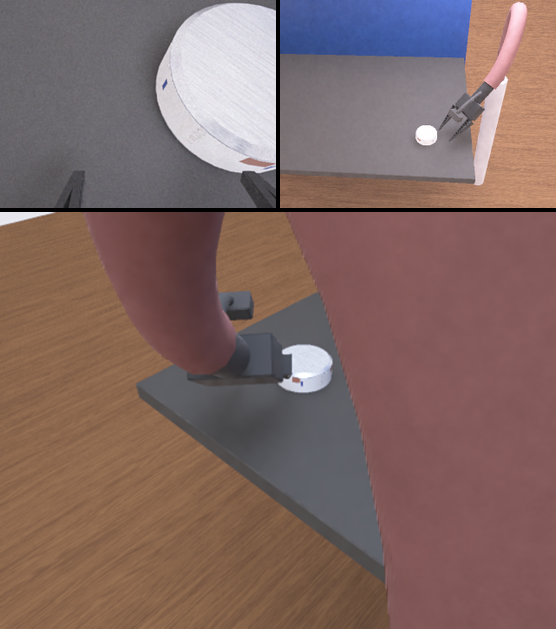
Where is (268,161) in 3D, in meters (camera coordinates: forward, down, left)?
(0.121, 0.023, -0.053)

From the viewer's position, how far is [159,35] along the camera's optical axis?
175 mm

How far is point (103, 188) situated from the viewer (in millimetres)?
133

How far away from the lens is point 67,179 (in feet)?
0.429

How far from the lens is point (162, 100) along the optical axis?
0.143 meters

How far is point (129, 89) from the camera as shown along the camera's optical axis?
6.14 inches

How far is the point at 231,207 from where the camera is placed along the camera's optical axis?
14.2cm

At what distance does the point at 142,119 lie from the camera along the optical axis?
150 mm

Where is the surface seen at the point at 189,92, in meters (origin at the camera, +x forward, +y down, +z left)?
(0.122, -0.005, -0.022)

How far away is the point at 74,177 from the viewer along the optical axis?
10.1cm

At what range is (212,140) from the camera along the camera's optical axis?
4.84 inches

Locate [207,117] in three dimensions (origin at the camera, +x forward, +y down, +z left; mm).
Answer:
(120, 5, -28)
